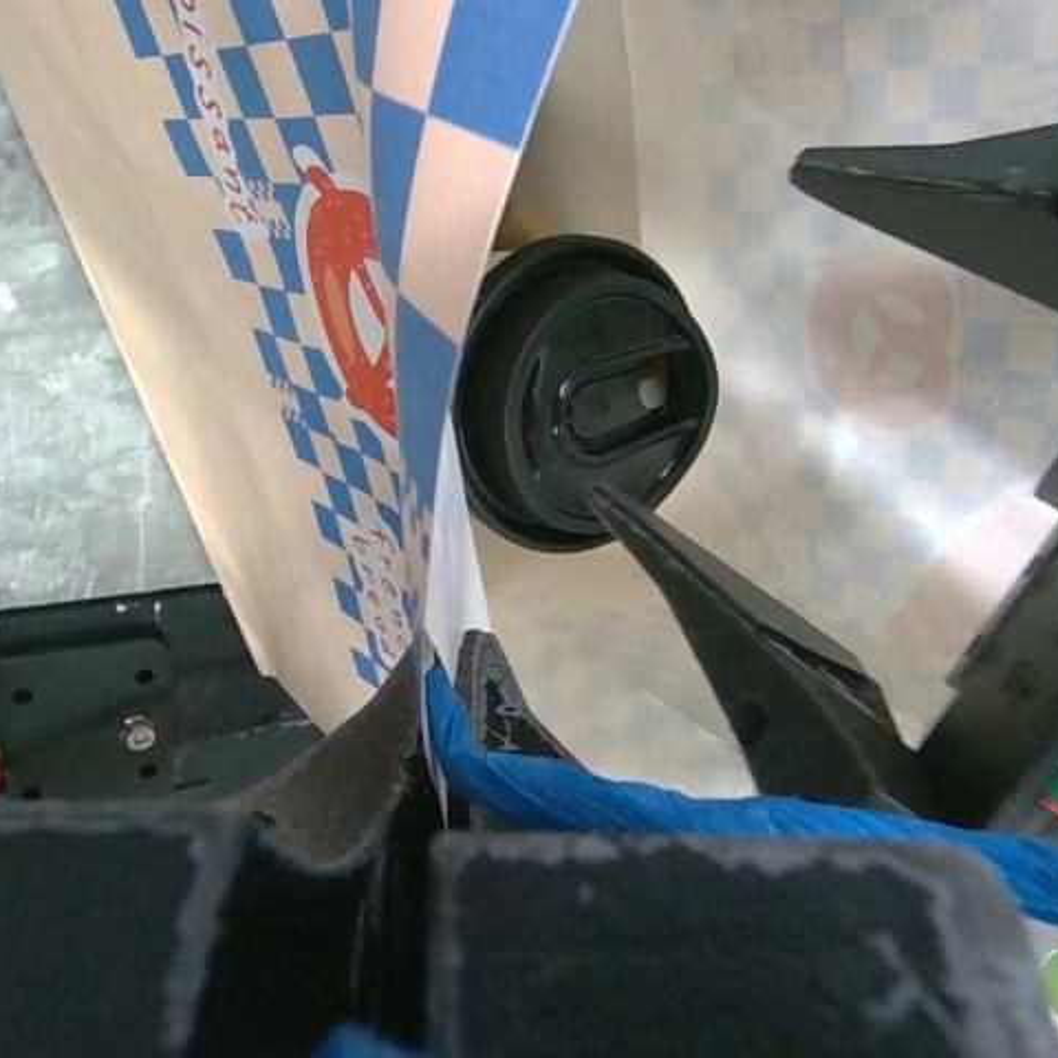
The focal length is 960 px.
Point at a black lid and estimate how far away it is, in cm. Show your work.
Position in the image: (585, 397)
Edges: (550, 549), (621, 242)
Size in the image = sqrt((621 - 550)^2 + (549 - 242)^2) = 315 px
True size ≈ 8.0 cm
Distance from the camera = focal length * true size / size in the image = 960 * 8.0 / 315 = 24.4 cm
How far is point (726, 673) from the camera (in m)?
0.174
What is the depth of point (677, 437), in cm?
26.0
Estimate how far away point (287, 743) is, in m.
0.389
